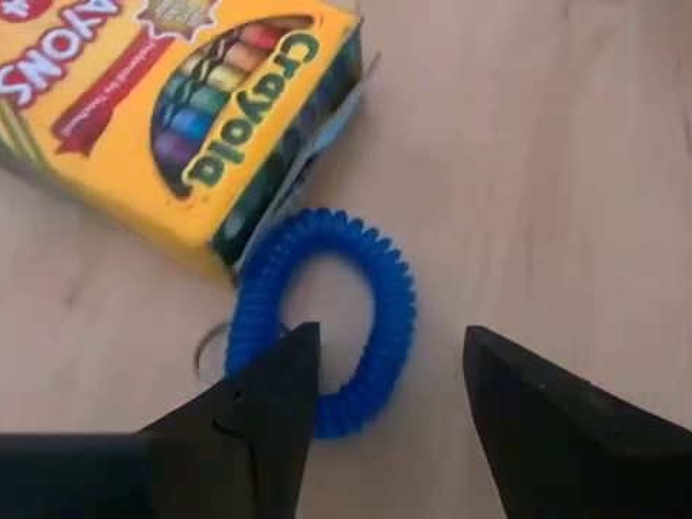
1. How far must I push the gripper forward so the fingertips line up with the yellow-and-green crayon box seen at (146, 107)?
Approximately 2.1 centimetres.
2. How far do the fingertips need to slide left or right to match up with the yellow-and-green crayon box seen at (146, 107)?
Left 6.1 centimetres.
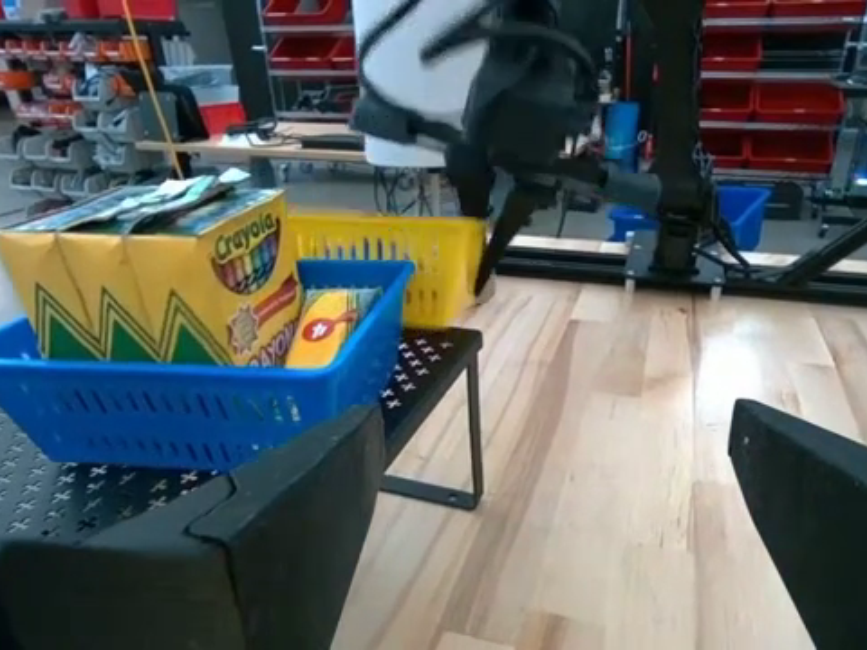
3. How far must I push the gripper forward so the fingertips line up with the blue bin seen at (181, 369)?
Approximately 9.7 centimetres.
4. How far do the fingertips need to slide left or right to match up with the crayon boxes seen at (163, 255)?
Left 13.6 centimetres.
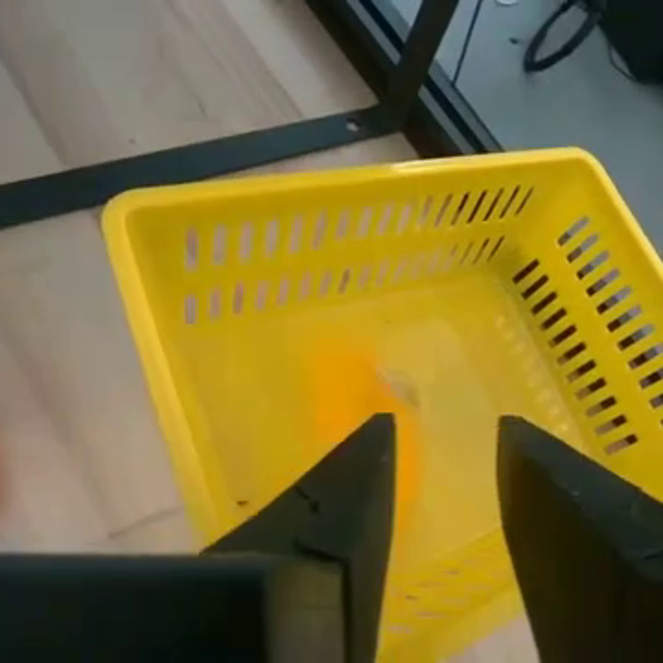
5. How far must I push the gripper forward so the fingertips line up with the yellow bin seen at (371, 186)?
Approximately 7.1 centimetres.
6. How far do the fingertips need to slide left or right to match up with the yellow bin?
Left 1.9 centimetres.
